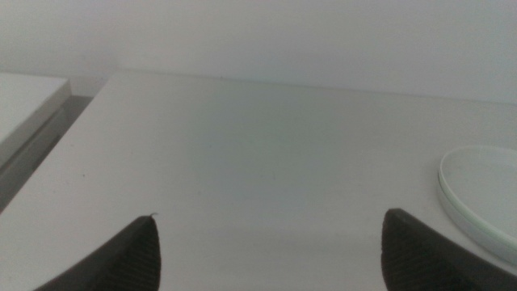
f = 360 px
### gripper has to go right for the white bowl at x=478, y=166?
yes

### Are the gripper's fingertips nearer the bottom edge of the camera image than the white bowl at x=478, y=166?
yes

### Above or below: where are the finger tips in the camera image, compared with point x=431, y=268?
above

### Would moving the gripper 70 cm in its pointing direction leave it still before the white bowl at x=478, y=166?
no

